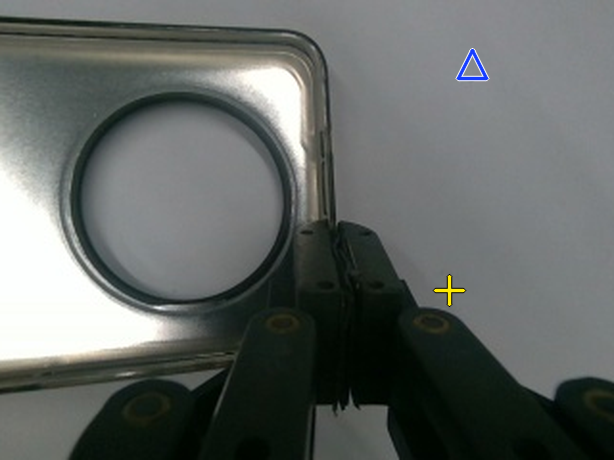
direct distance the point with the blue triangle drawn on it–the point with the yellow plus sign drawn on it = 0.07m
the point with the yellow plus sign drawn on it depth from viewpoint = 0.12m
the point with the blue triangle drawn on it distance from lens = 0.12m
